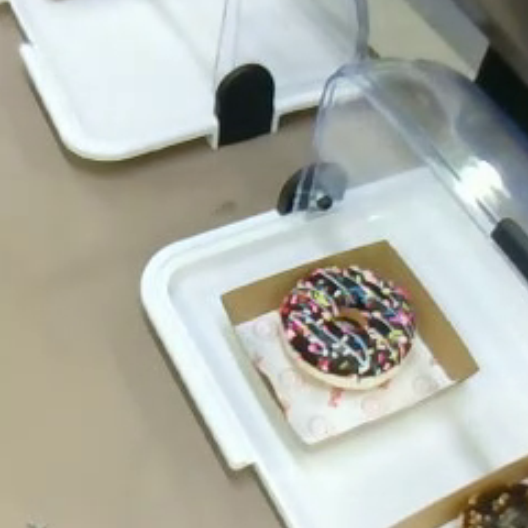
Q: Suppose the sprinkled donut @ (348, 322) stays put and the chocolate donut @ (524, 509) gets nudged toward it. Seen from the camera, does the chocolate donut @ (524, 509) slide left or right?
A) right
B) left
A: B
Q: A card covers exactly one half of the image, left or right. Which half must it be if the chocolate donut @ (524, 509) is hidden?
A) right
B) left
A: A
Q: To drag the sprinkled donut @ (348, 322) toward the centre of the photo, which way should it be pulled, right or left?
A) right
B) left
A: B
